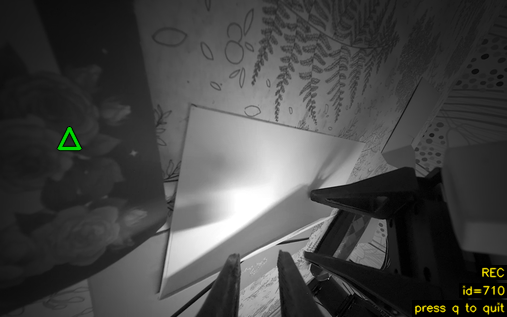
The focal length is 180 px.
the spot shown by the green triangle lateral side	Left.
